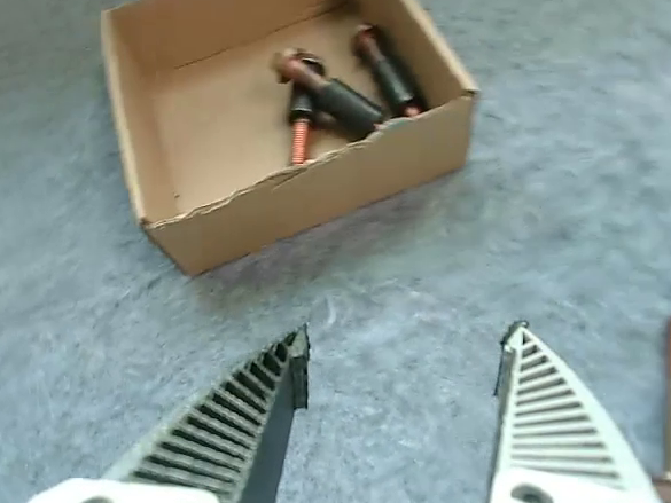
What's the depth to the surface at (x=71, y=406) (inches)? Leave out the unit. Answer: 9.2
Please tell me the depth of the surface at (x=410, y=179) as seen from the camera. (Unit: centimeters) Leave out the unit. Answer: 25.1
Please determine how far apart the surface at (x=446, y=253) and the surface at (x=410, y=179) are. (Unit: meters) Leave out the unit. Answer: 0.041
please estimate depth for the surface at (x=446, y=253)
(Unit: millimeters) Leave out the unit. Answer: 237
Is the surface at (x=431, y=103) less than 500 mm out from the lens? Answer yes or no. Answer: yes
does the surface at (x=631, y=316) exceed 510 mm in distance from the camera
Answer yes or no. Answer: no
